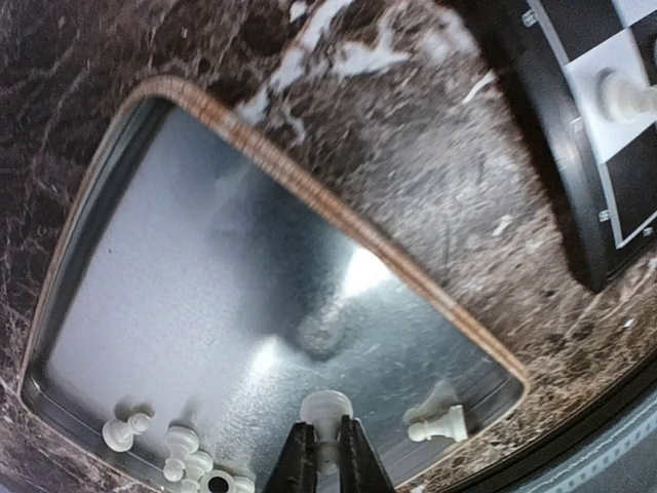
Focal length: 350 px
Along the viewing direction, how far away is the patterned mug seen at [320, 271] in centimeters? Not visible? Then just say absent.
absent
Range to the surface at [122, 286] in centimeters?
11
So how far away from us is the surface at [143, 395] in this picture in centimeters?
13
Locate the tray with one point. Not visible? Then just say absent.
[205, 257]
